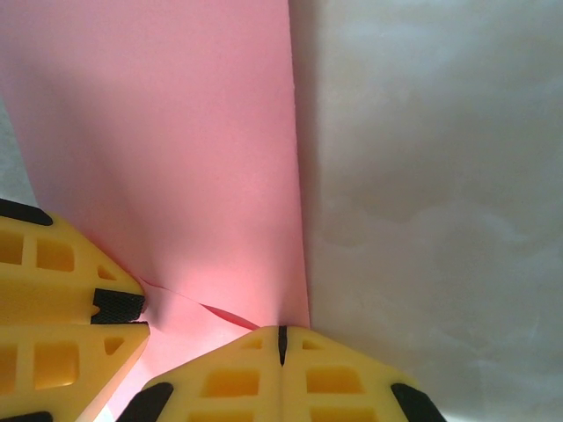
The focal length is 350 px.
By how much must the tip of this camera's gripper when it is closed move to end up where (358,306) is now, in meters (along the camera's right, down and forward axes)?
(0.017, -0.014, -0.012)

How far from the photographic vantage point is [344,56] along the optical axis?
0.204 ft

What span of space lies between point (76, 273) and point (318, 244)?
0.069m

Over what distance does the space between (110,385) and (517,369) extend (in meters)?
0.095

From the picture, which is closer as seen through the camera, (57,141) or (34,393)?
(34,393)

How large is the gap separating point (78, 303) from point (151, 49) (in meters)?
0.072

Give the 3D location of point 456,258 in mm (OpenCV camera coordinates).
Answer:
(34, 8, 68)

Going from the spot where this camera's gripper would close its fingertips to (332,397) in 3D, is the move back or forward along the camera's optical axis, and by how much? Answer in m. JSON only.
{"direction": "back", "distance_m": 0.033}

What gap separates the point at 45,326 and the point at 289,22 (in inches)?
3.45

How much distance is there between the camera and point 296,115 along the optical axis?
0.229ft

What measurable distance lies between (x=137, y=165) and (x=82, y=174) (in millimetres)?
23

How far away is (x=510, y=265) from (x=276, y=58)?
59 millimetres

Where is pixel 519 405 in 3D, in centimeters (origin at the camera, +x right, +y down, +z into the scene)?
(5.1, 4.1, 7.4)

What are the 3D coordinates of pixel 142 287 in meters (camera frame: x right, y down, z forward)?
(-0.045, 0.024, 0.112)

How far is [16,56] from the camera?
9.6 cm

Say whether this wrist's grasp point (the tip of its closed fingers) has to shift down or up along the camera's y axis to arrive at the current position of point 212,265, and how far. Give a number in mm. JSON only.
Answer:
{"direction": "up", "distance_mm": 21}

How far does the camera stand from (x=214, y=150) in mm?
81

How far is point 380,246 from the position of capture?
0.073 meters

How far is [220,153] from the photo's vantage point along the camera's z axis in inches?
3.17

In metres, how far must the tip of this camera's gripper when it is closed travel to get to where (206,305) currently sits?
0.026

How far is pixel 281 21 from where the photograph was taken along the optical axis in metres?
0.064

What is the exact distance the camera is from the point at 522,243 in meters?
0.062

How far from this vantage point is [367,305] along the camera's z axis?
0.262 ft

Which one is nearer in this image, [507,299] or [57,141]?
[507,299]
